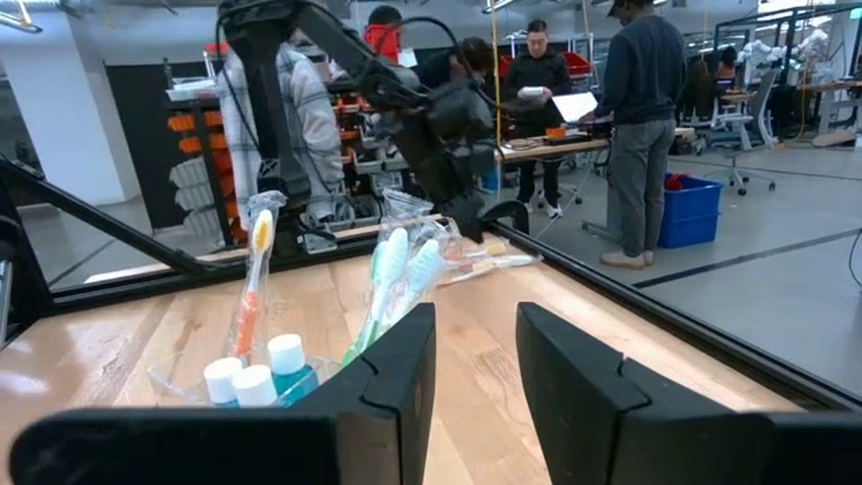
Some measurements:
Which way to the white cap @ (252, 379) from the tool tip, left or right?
Left.

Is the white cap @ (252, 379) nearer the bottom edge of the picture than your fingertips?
Yes.

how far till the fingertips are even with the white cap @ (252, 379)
11 centimetres.

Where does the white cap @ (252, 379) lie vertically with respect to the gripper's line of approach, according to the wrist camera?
Down 11 centimetres.

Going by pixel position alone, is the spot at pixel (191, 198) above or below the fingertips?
Above.

